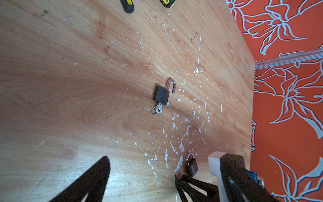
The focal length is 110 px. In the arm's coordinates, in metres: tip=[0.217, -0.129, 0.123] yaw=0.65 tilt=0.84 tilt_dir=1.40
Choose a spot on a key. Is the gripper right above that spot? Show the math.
Key: at (158, 109)
Where the gripper would land: (117, 135)
Error right in the picture ≈ 0.078 m
Error up in the picture ≈ 0.038 m
Picture right, in the arm's axes = (cos(yaw), sin(yaw)) = (cos(0.65), sin(0.65)) = (0.796, 0.605)
Picture up, in the arm's axes = (-sin(yaw), cos(yaw)) = (-0.605, 0.796)
Move = error right · picture right + error up · picture up = 0.078 · (0.796, 0.605) + 0.038 · (-0.605, 0.796) = (0.039, 0.077) m
Target = tip + move = (0.217, -0.129) + (0.039, 0.077) = (0.256, -0.052) m
Distance to move = √(0.039² + 0.077²) = 0.086 m
Lined up (within 0.02 m)? 0.086 ≥ 0.02, so no
